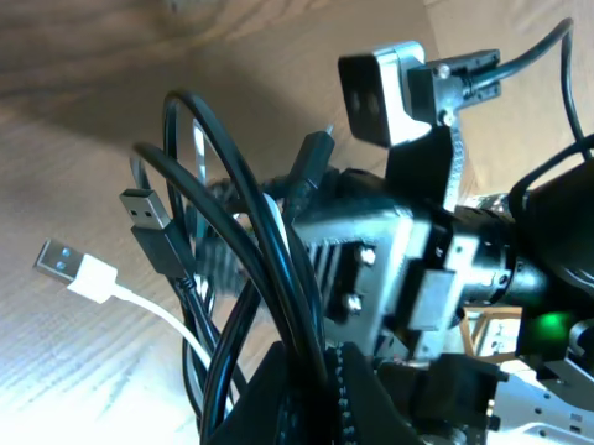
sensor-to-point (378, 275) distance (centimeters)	15.1
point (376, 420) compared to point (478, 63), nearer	point (376, 420)
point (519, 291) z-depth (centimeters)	19.6
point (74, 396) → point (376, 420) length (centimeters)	28.5
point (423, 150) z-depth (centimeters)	17.5
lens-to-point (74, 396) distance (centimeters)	27.8
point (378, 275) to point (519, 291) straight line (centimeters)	9.4
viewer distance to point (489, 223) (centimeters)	19.5
